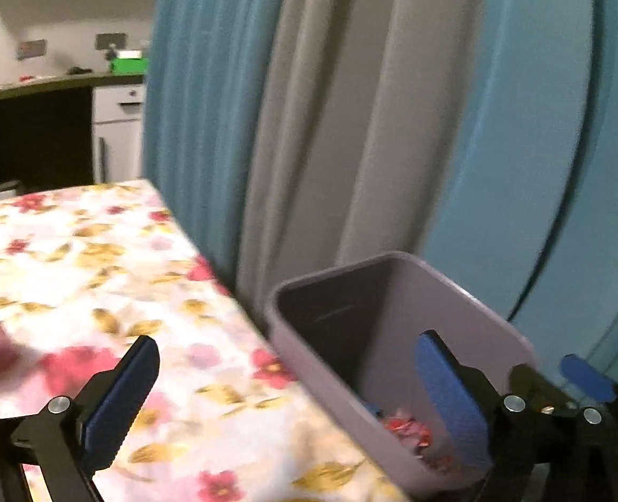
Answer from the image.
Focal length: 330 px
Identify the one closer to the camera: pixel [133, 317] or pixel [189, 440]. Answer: Pixel [189, 440].
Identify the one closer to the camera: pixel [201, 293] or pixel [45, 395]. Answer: Pixel [45, 395].
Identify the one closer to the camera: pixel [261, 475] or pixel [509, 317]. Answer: Pixel [261, 475].
